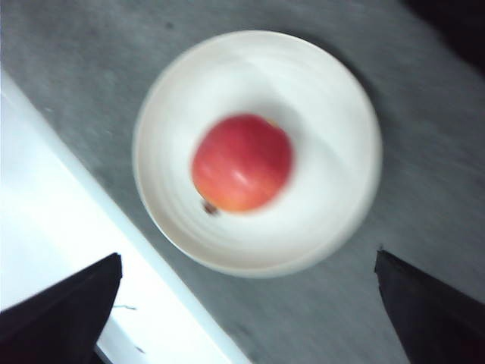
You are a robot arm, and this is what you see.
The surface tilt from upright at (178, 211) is 66°.
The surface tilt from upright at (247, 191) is 60°.
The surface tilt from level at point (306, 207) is 11°.
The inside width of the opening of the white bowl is 18.8 cm.
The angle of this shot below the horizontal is 76°.
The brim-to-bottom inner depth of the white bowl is 2.3 cm.
